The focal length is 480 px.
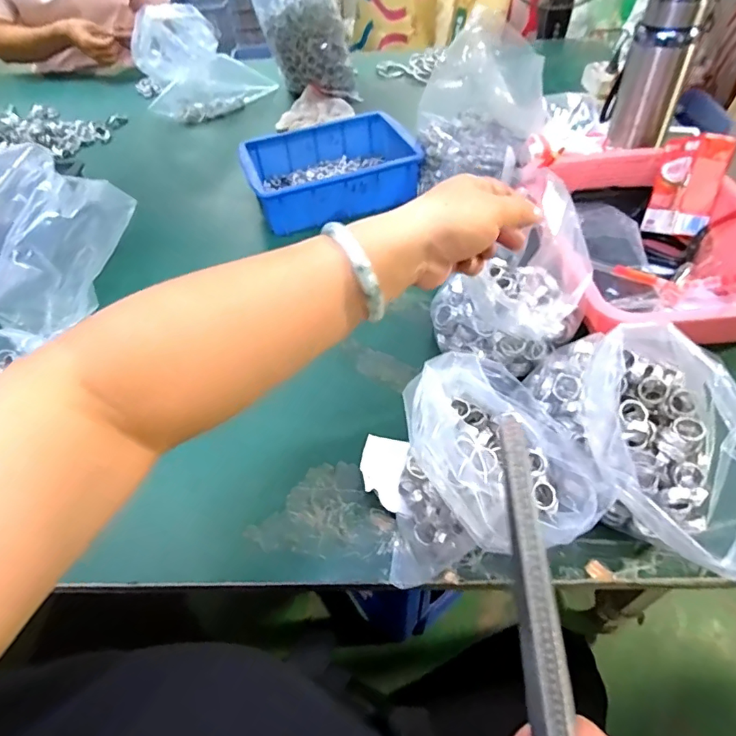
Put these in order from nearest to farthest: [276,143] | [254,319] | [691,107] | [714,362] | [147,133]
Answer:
[254,319]
[714,362]
[276,143]
[147,133]
[691,107]

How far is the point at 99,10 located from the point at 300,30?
2.057 ft

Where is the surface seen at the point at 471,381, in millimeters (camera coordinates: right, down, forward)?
(86, 11, 395)

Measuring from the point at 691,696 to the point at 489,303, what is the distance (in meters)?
0.924

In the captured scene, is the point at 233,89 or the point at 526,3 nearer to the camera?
the point at 233,89

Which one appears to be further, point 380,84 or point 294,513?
point 380,84

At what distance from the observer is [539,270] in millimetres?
488

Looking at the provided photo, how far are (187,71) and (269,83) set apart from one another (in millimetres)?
168

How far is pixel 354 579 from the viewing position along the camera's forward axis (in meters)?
0.374

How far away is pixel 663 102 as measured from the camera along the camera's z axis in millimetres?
595

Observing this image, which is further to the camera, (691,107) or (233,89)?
(691,107)

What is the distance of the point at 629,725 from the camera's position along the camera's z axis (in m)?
0.884

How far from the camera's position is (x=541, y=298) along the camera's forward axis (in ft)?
1.539

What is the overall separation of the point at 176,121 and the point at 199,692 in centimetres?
102.5

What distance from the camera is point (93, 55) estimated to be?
1.089 metres

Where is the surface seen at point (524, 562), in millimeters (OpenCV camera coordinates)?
(74, 92, 227)

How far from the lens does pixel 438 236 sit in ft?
0.955

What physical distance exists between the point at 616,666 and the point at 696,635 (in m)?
0.157

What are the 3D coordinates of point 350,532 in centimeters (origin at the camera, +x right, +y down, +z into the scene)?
(-1.4, 13.6, 39.6)

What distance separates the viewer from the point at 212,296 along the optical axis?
0.856ft

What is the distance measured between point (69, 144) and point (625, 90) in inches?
36.79

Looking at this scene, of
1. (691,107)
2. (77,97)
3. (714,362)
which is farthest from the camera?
(691,107)

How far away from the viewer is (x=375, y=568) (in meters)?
0.376
